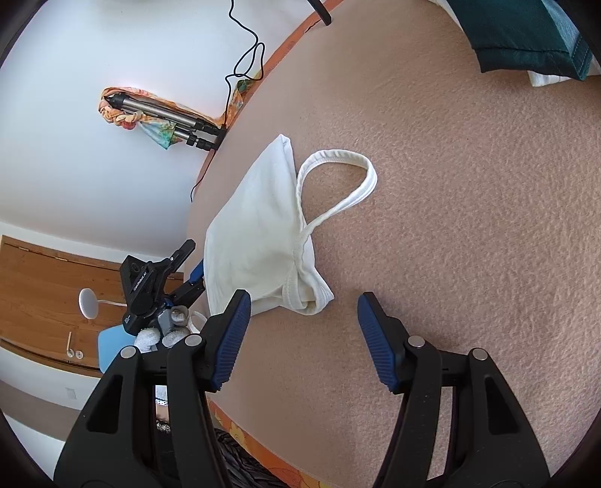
Operator: What is the distance between the camera and point (498, 276)?
[A] 65 mm
[B] 116 mm
[C] 208 mm
Robot: [A] 65 mm
Operator: Which one is closer up, point (150, 144) or point (379, 157)?
[A] point (150, 144)
[B] point (379, 157)
Robot: [B] point (379, 157)
Operator: what depth is point (162, 309) at
[A] 284 mm
[B] 143 mm
Robot: [A] 284 mm
Operator: Give me the range from the camera to point (177, 259).
[A] 1250 mm
[B] 584 mm
[C] 273 mm
Robot: [C] 273 mm
Operator: Let me know the depth of point (258, 267).
[A] 265 mm
[B] 169 mm
Robot: [B] 169 mm
Operator: Estimate the distance from the camera to point (136, 254).
[A] 1460 mm
[B] 5176 mm
[C] 2749 mm
Robot: [A] 1460 mm
Operator: What's the straight distance from point (258, 267) over to point (498, 276)?
[A] 586 mm
[B] 150 mm
[C] 297 mm
[D] 1155 mm
Robot: [B] 150 mm
Operator: What distance separates point (150, 144) from point (177, 259)?
[A] 479 mm
[B] 325 mm
Robot: [A] 479 mm
